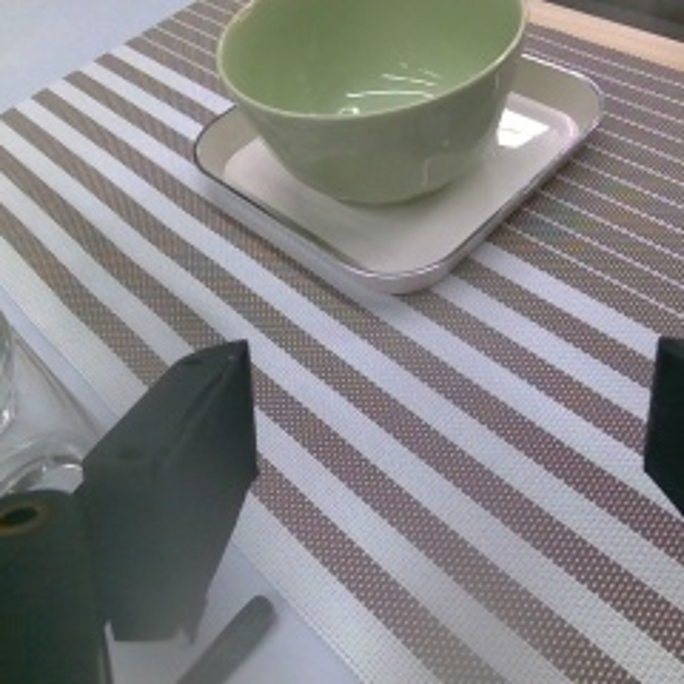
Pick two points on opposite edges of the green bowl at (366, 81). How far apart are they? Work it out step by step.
Actual size ≈ 9.6 cm
Edges: (237, 102), (503, 102)
Size in pixels = 503 - 237 = 266 px
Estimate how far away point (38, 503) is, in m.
0.067
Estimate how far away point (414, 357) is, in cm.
22.8
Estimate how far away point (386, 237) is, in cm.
26.1
